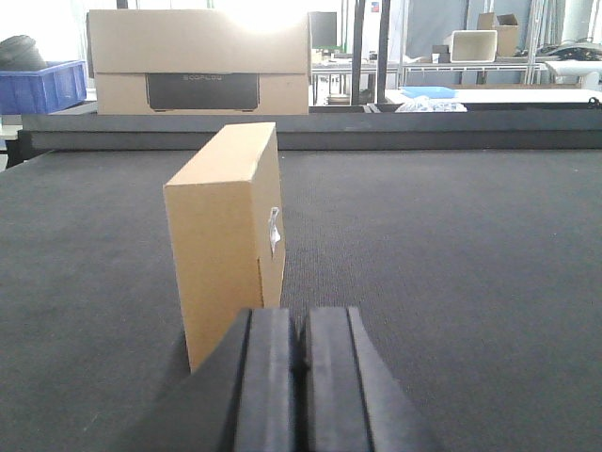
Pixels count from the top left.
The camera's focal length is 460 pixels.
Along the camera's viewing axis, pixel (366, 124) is 101 cm out.
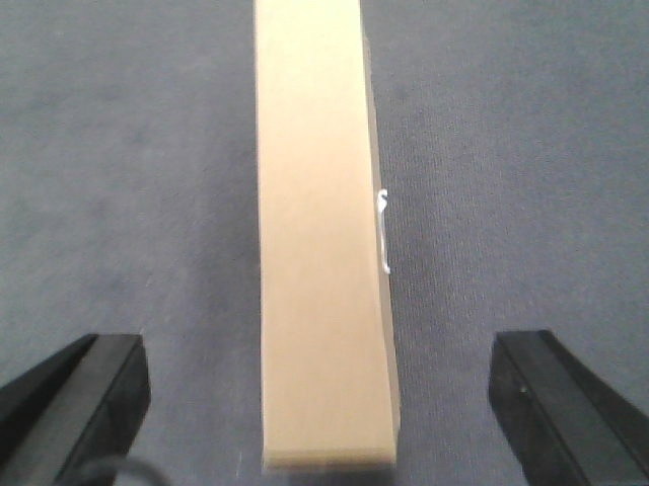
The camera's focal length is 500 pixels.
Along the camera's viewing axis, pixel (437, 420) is 33 cm out.
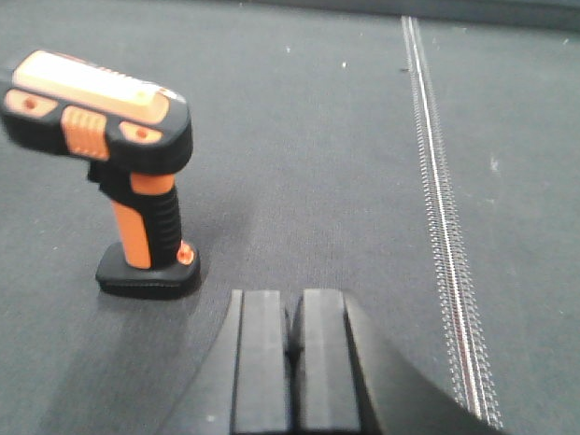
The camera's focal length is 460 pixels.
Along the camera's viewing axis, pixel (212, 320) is 36 cm out.
